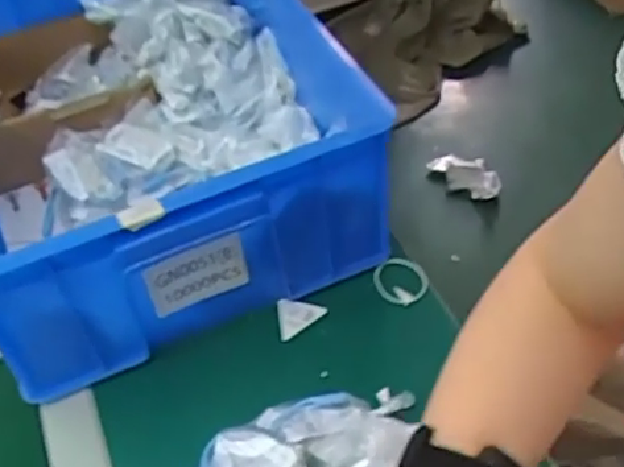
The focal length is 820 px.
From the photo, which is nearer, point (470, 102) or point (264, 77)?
point (264, 77)

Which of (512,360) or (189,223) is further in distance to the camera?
(189,223)

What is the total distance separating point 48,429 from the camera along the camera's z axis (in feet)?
2.077

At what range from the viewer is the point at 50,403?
25.32 inches

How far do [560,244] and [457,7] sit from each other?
201.4cm

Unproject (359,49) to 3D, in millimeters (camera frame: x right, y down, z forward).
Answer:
(124, -481, 2151)

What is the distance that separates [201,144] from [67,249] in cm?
24.2

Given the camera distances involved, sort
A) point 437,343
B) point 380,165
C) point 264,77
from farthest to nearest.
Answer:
point 264,77
point 437,343
point 380,165

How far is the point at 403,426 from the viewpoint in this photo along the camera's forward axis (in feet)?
1.903

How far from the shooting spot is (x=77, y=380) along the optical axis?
2.102ft

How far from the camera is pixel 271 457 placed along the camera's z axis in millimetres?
578

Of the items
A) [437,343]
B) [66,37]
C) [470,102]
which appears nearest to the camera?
[437,343]

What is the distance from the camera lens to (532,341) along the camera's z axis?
39.3cm

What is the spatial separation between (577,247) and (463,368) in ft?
0.265

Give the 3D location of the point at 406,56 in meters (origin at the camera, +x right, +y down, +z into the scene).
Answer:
(0.246, -0.460, 2.137)

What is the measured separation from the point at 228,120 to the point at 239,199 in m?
0.221

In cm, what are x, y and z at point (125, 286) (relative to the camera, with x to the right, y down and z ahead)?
(-13.7, 3.9, 59.7)

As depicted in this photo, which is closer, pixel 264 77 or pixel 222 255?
pixel 222 255

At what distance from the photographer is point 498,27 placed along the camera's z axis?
7.204ft

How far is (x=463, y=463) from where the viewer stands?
1.233 ft

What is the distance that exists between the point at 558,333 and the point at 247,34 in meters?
0.509

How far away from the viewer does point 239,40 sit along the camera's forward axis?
804mm

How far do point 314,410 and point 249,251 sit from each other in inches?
5.31
